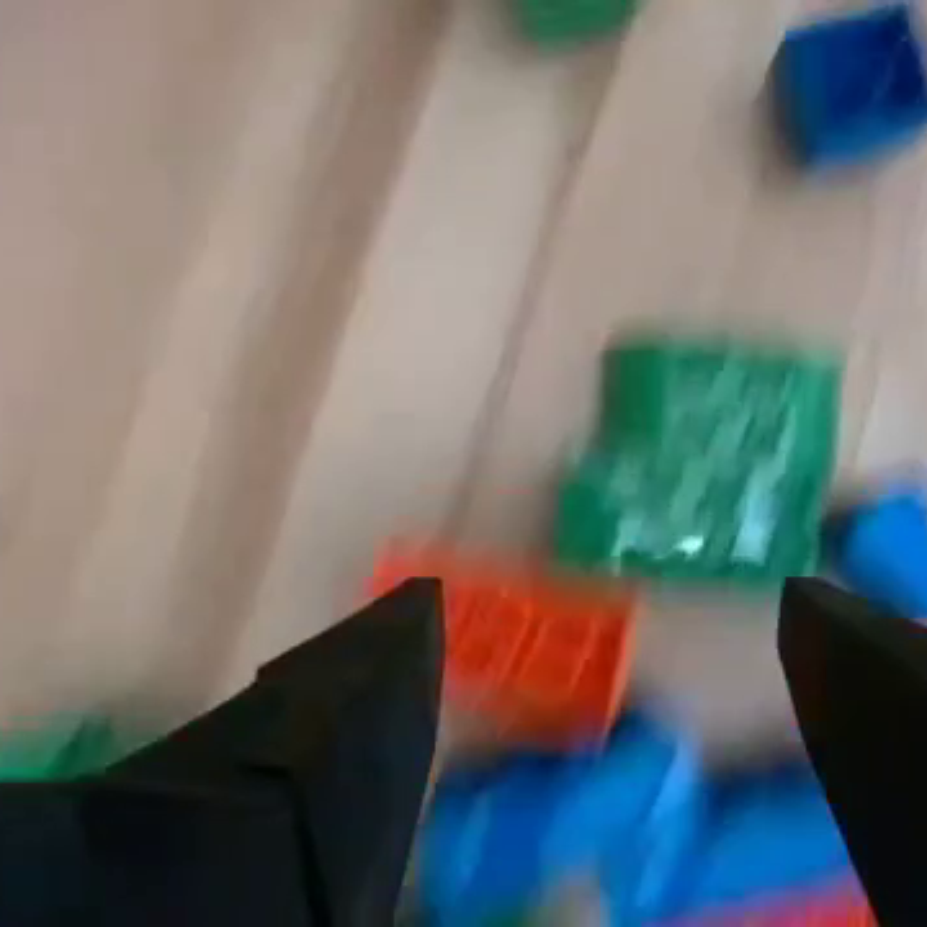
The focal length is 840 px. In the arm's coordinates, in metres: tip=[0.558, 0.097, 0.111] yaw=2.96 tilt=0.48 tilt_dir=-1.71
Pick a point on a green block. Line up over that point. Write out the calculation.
Green block: at (704, 464)
Going straight down, the gripper lands at: (595, 589)
Offset right in the picture ≈ 0.026 m
Offset up in the picture ≈ 0.029 m
Picture right, in the arm's axes = (cos(yaw), sin(yaw)) = (cos(2.96), sin(2.96)) = (-0.984, 0.181)
Picture up, in the arm's axes = (-sin(yaw), cos(yaw)) = (-0.181, -0.984)
Move = offset right × picture right + offset up × picture up = 0.026 × (-0.984, 0.181) + 0.029 × (-0.181, -0.984) = (-0.031, -0.024) m
Goal = tip + move = (0.558, 0.097) + (-0.031, -0.024) = (0.527, 0.073) m
Length of the move = √((-0.031)² + (-0.024)²) = 0.039 m
Lined up to begin with (within 0.02 m)? 0.039 ≥ 0.02, so no
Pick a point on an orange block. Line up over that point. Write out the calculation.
Orange block: at (498, 645)
Going straight down, the gripper lands at: (595, 589)
Offset right in the picture ≈ -0.022 m
Offset up in the picture ≈ -0.012 m
Picture right, in the arm's axes = (cos(yaw), sin(yaw)) = (cos(2.96), sin(2.96)) = (-0.984, 0.181)
Picture up, in the arm's axes = (-sin(yaw), cos(yaw)) = (-0.181, -0.984)
Move = offset right × picture right + offset up × picture up = -0.022 × (-0.984, 0.181) + (-0.012) × (-0.181, -0.984) = (0.024, 0.008) m
Goal = tip + move = (0.558, 0.097) + (0.024, 0.008) = (0.582, 0.105) m
Length of the move = √(0.024² + 0.008²) = 0.025 m
Lined up to begin with (within 0.02 m)? 0.025 ≥ 0.02, so no
